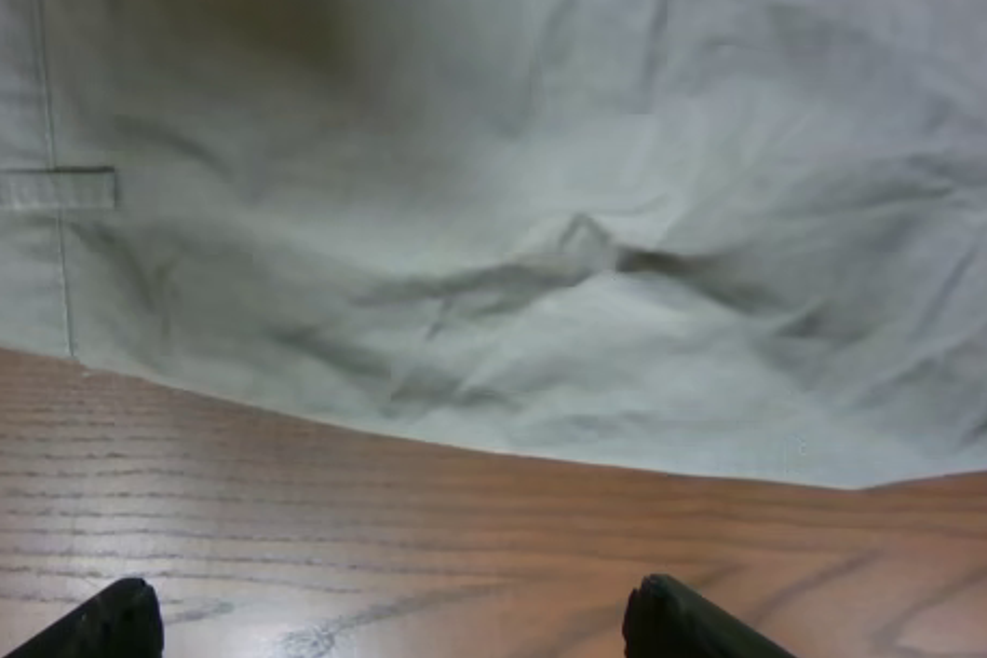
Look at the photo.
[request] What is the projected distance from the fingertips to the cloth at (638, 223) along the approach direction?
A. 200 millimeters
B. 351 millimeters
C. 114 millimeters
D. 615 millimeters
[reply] A. 200 millimeters
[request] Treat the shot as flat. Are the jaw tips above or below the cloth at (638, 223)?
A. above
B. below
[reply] B. below
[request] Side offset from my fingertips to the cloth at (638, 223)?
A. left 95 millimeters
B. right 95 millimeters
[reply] B. right 95 millimeters
